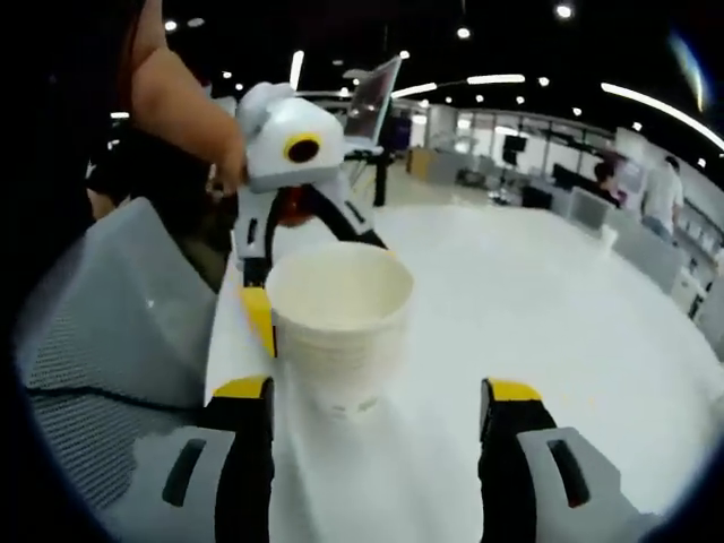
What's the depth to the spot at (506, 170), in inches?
It's 172.4 in away.
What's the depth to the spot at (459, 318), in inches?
It's 10.2 in away.
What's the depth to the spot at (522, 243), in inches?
It's 18.7 in away.
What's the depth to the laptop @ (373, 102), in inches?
It's 18.9 in away.
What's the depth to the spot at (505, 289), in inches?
It's 12.4 in away.
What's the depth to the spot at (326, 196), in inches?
It's 7.5 in away.
